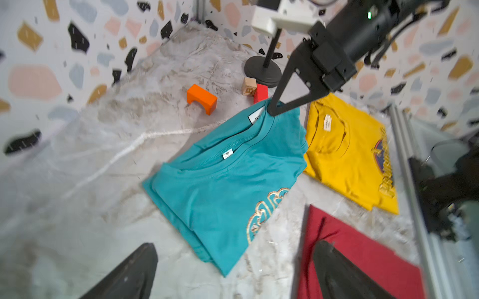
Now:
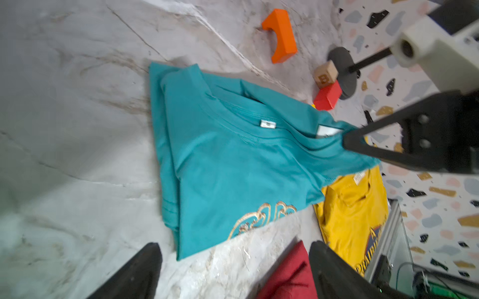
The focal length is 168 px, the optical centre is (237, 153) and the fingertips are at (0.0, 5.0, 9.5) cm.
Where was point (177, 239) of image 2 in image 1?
[216, 265]
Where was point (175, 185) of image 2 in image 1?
[193, 235]
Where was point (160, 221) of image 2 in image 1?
[200, 261]
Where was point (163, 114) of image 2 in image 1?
[164, 203]
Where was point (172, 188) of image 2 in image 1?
[193, 238]
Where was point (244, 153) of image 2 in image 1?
[223, 184]
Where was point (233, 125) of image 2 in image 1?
[205, 175]
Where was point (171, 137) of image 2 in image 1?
[175, 212]
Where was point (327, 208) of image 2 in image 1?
[316, 167]
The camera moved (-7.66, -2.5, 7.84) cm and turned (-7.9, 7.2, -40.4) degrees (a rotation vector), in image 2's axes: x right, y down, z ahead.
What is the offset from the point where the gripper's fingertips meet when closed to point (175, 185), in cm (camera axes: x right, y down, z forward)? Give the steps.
In image 1: (193, 235)
Lens distortion: small, but non-square pixels can throw off triangulation
Depth by eye: about 15.6 cm
Right of the camera: about -5.7 cm
Down from the camera: about 2.7 cm
Offset = (right, down, depth) - fingertips = (-5.7, 2.7, 15.6) - (0.0, 5.0, 9.5) = (-5.7, -2.3, 6.1) cm
Between the fingers? no
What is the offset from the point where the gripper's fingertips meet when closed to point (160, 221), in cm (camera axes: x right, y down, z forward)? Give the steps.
In image 1: (200, 261)
Lens distortion: small
Corrected for the turn = (200, 261) rotated by (7.9, -7.2, 40.4) degrees = (127, 182)
Disparity in y = 182 - 221 = -39 px
Pixels from centre = 182 - 153 = 29 px
Depth = (focal length * move down - pixels from centre * move ahead) / disparity = (168 * (-2.5) - 29 * 7.84) / (-39) = (-420 - 227.36) / (-39) = -647.36 / (-39) = 16.6 cm
Right of the camera: about -7.5 cm
Down from the camera: about 6.3 cm
Offset = (right, down, depth) - fingertips = (-7.5, 6.3, 16.6) - (0.0, 5.0, 9.5) = (-7.5, 1.3, 7.1) cm
Between the fingers? no
